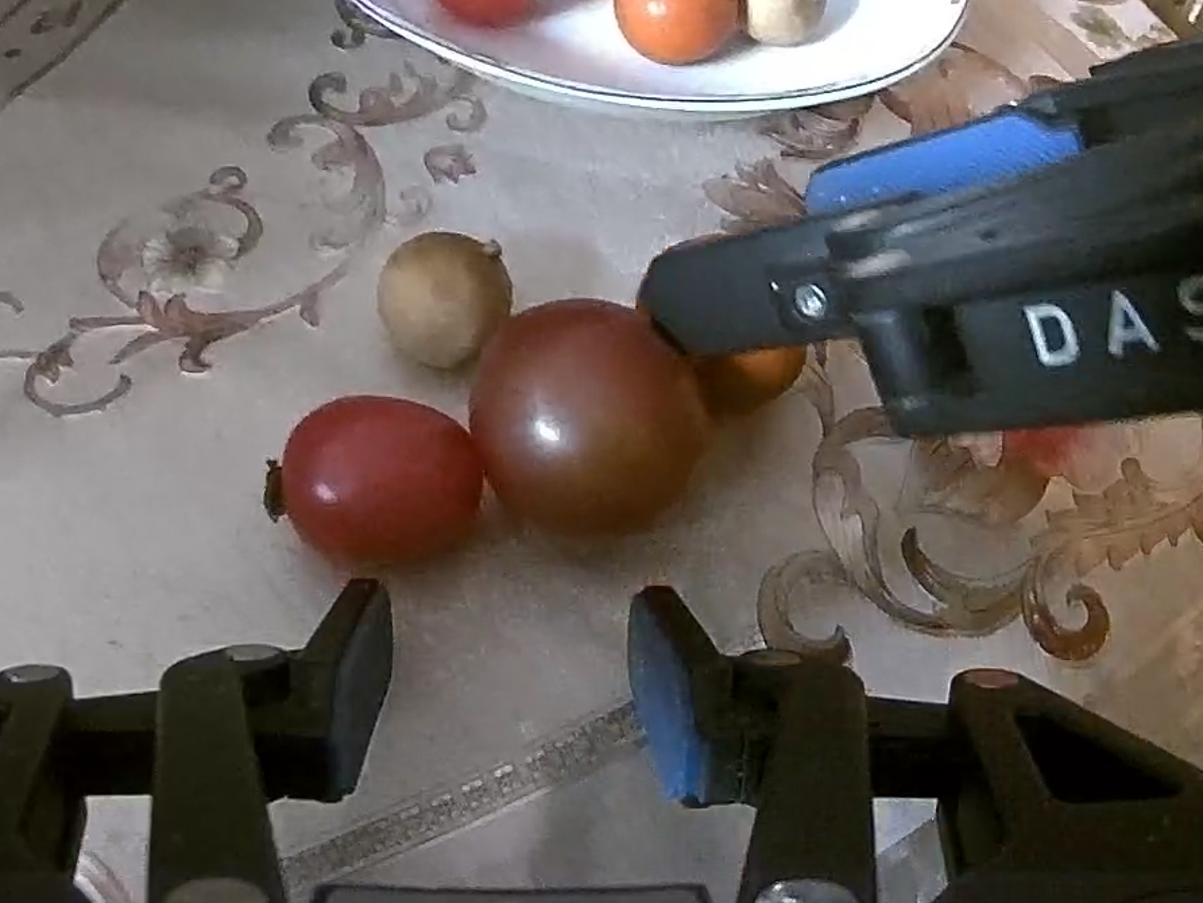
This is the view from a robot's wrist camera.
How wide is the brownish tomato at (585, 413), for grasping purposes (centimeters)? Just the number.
4.0
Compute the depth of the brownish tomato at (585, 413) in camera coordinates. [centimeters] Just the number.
15.9
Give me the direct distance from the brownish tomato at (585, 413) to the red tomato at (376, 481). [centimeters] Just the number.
3.6
